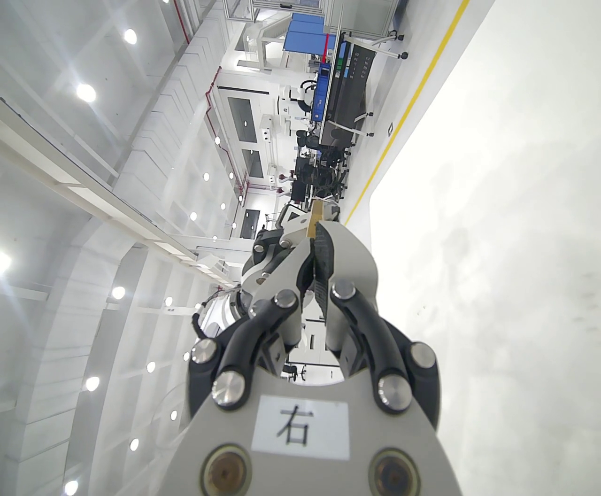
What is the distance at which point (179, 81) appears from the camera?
168.97 inches

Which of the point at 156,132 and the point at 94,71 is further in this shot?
the point at 156,132

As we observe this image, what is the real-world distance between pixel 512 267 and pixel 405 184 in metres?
0.286

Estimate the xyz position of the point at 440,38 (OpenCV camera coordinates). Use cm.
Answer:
(103.2, -145.9, 151.6)

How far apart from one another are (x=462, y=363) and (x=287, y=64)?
773.5cm

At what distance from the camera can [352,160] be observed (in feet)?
14.109

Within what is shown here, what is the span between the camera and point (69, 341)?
2.748 metres

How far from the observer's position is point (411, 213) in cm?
42.9

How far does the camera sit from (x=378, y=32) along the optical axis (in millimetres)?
2437

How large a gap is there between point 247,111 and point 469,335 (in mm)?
7859

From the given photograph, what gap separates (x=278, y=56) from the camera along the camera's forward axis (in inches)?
237.95

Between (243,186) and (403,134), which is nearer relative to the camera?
(403,134)

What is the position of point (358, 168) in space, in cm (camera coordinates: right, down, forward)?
(99.9, -116.0, 379.1)

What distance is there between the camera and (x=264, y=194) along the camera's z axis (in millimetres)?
7246

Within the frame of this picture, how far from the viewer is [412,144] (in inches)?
17.36

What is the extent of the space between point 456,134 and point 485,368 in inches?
12.18

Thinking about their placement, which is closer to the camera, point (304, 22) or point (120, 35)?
point (120, 35)

